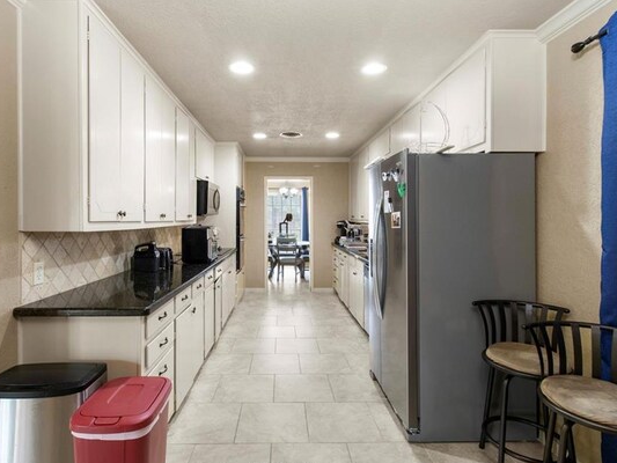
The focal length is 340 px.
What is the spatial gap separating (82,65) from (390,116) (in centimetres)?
312

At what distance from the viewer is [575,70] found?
2.05 meters

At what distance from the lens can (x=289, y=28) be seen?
6.74ft

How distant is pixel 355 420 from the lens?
92.4 inches

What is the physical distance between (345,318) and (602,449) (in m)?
3.10

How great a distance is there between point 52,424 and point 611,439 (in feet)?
8.52

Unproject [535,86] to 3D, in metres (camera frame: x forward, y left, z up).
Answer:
(2.29, -1.47, 0.95)

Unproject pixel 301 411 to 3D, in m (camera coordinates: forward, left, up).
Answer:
(2.42, 0.06, -1.29)

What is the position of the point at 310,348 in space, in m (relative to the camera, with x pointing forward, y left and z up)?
(3.61, -0.01, -1.25)

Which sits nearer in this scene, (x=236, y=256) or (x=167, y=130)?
(x=167, y=130)

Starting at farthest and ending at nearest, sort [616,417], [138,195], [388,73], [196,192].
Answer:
[196,192] > [388,73] > [138,195] > [616,417]

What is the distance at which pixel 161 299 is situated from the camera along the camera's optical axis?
6.27ft

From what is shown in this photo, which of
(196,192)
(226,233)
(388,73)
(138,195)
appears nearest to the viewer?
(138,195)

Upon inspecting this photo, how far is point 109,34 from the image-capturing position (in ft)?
6.27

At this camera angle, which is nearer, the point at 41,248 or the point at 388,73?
the point at 41,248

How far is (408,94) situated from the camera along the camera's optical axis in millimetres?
3227

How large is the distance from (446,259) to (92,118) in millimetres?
2231

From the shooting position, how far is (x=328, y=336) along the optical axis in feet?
13.2

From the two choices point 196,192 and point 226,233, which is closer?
point 196,192

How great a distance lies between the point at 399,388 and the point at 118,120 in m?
2.52

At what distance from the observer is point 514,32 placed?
224 centimetres

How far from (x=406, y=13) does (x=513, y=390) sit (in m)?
2.37

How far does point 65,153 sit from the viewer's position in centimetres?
166
